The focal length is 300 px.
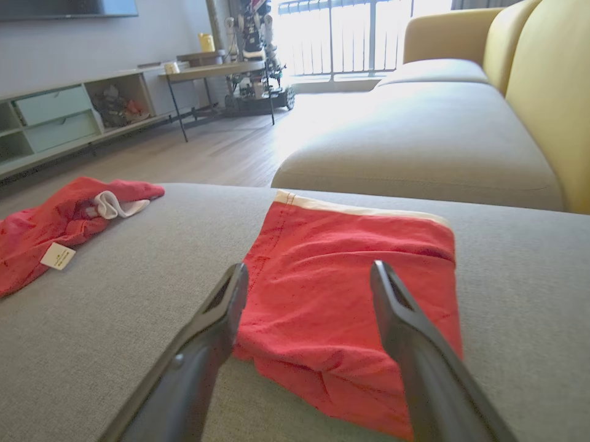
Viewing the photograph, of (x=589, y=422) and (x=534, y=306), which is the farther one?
(x=534, y=306)

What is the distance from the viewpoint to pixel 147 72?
7.981 feet

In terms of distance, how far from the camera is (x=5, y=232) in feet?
1.23

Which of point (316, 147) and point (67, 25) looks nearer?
point (316, 147)

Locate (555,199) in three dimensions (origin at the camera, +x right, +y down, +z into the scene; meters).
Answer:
(0.457, -0.038, 0.512)

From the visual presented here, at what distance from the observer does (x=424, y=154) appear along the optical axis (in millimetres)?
605

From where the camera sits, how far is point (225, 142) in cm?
231.3

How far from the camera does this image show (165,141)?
2.52m

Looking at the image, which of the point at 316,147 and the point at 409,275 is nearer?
the point at 409,275

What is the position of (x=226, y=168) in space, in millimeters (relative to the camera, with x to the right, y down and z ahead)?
(-400, -305, 1818)

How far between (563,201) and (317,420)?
0.60m

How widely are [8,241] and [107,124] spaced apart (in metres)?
2.38

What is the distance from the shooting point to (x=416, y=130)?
0.73 m

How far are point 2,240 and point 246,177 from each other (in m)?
1.32

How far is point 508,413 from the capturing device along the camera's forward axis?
0.509 ft

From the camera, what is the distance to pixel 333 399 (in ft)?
0.51

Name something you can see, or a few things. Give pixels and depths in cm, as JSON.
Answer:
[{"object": "folded garment", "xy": [353, 288], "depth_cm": 19.1}]

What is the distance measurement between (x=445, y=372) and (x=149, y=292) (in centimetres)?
28.6
